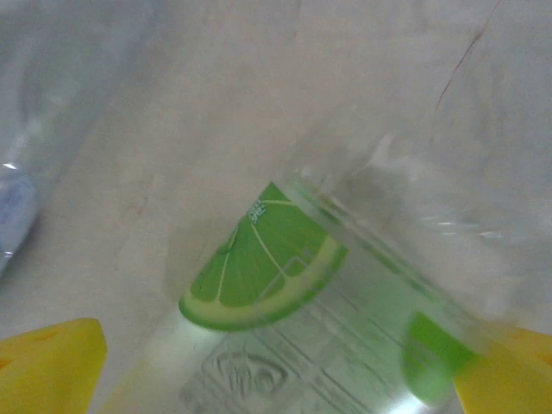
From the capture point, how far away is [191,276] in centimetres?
12.5

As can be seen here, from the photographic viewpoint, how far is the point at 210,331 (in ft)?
0.24

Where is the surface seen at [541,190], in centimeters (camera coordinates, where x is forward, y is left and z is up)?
(10.9, -8.8, 0.6)

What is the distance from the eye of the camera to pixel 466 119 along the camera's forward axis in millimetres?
109

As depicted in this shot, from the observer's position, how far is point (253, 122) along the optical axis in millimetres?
117

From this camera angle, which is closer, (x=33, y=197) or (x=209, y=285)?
(x=209, y=285)

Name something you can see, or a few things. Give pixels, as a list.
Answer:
- clear lime-label bottle [259, 276]

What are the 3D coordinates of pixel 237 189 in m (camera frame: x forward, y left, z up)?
(0.120, 0.012, 0.007)

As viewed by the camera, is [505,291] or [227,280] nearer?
[227,280]

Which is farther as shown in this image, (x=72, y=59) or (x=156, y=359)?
(x=72, y=59)

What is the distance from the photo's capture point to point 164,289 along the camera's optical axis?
12.7 cm

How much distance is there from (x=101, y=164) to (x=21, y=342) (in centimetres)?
6.8

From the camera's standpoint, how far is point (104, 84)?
0.12m

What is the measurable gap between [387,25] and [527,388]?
0.10 m

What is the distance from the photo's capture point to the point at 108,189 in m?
0.12

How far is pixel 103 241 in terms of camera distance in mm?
128

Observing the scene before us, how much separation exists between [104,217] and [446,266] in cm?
12.4

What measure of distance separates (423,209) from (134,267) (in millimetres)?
106
